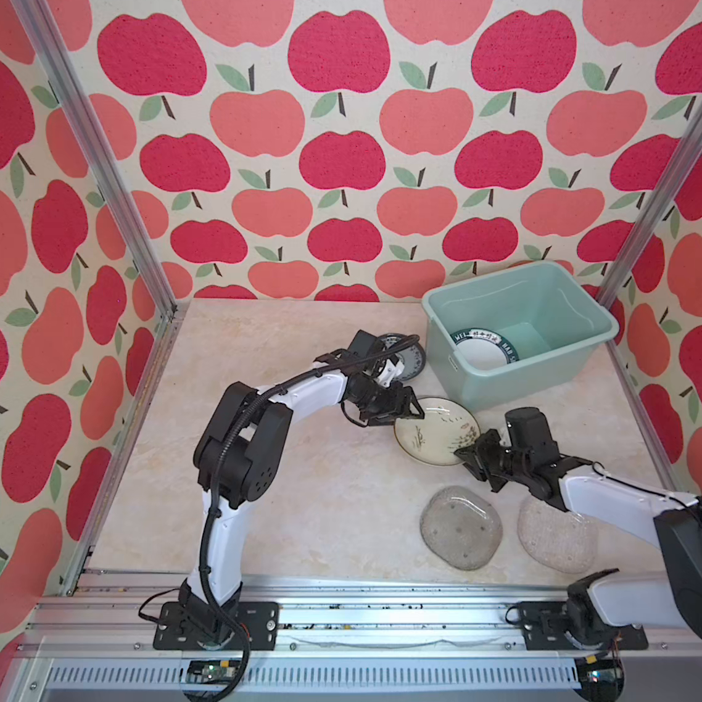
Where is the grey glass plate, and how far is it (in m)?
(460, 527), 0.867 m
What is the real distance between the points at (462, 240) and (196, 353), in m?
0.73
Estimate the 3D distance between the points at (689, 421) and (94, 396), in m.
1.22
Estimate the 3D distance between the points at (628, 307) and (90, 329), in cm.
125.3
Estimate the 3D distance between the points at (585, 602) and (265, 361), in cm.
81.0
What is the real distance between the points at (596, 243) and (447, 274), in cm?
36.9
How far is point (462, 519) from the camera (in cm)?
87.3
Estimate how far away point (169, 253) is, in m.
1.14
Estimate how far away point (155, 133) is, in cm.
91.6
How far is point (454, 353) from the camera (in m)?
0.89
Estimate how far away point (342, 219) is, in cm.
107.9
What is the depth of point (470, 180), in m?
1.01
